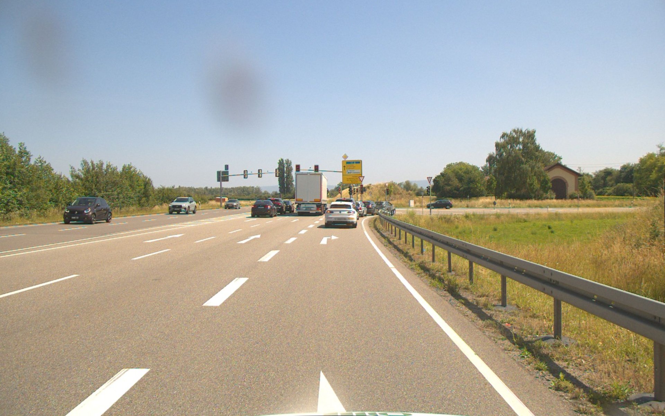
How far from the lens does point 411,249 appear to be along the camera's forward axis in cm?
1795

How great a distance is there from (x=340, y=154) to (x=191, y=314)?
67.3 m

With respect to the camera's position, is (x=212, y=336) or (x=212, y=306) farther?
(x=212, y=306)

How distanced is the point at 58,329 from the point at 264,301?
2.90m

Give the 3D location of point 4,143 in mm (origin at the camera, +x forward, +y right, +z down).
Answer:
(39746, -23703, -4178)

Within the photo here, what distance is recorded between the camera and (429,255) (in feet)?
51.7

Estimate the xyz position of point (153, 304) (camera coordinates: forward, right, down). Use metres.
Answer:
(8.20, -2.70, 1.40)

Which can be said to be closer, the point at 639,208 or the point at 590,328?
the point at 590,328

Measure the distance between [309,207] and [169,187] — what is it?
1119 inches

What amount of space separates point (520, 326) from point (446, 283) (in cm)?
316

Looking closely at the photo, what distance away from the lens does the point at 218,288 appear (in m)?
9.73

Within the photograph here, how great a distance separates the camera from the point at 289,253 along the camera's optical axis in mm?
16170

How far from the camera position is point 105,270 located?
475 inches

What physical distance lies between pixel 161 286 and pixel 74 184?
44108 millimetres

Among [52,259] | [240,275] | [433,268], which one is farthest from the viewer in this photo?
[52,259]

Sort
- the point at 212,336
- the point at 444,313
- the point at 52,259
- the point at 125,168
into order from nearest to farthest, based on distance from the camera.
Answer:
the point at 212,336, the point at 444,313, the point at 52,259, the point at 125,168

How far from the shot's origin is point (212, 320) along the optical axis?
7.09 metres

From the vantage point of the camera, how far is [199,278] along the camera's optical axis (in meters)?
10.9

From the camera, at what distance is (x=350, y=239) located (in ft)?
73.1

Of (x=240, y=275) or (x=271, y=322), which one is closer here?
(x=271, y=322)

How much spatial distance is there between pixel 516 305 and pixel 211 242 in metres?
14.1

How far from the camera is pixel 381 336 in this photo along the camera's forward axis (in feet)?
21.0

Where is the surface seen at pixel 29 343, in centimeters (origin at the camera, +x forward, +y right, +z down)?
(600, -331, 141)
